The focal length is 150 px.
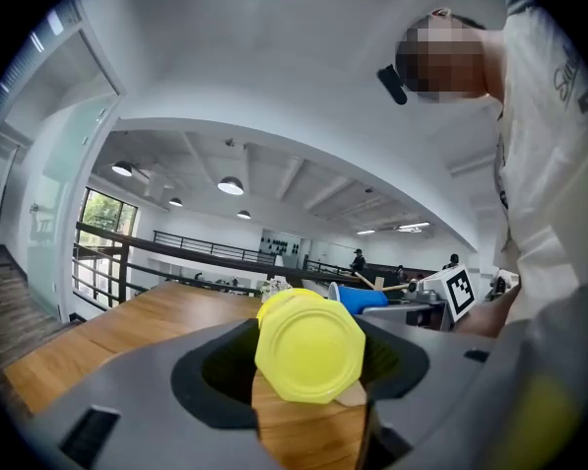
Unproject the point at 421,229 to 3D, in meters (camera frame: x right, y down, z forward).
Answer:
(4.748, -0.270, 4.533)

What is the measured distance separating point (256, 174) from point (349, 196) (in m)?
3.519

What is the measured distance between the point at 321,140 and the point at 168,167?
611.0cm

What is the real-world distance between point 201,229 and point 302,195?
5078mm

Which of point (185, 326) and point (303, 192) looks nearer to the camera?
point (185, 326)

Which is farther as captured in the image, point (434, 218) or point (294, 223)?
point (294, 223)

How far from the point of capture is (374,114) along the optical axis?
1.662m

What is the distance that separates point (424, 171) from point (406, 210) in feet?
10.737

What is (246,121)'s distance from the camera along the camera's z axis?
1.185 m

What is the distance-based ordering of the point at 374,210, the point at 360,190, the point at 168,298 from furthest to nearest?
the point at 374,210 > the point at 360,190 > the point at 168,298

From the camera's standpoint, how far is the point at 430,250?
13.833ft

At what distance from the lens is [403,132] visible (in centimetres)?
180.8

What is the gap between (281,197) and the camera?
6843mm

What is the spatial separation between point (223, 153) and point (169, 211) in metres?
4.743

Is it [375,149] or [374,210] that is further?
[374,210]

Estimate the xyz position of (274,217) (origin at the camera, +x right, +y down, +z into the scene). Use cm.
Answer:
(-100.3, -90.5, 752.0)

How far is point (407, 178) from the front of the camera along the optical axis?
168.1cm

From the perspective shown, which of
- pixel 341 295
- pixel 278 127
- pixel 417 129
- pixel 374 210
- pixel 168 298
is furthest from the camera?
pixel 374 210

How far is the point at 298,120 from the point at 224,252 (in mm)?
6792

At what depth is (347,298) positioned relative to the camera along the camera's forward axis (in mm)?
180

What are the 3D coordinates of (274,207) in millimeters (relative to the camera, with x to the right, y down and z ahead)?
(-1007, -1413, 7520)

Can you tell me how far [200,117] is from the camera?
1.077m

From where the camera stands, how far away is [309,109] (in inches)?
54.33
